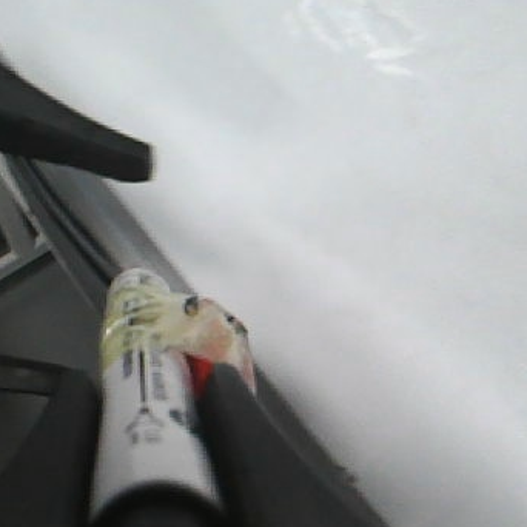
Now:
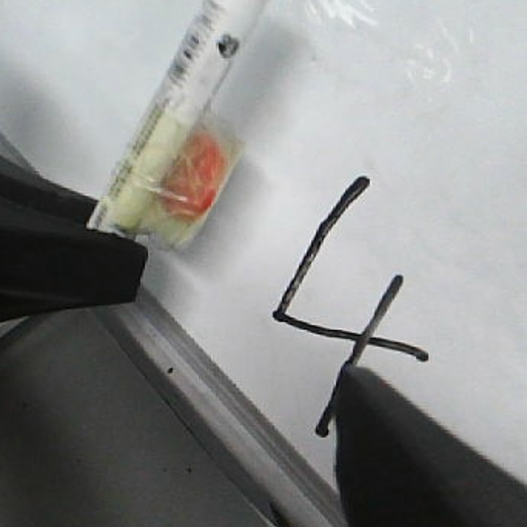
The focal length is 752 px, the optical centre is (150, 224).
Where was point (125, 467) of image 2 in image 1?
hidden
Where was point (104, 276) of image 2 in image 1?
moved
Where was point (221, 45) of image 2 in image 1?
moved
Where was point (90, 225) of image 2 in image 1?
moved
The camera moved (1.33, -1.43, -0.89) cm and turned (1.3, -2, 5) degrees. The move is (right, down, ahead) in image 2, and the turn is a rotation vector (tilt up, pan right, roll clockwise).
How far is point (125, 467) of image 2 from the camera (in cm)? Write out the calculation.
In image 1: hidden, so can't triangulate
Estimated depth ≈ 116.4 cm
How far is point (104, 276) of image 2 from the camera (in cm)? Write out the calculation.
In image 1: it moved, so can't triangulate
Estimated depth ≈ 23.3 cm
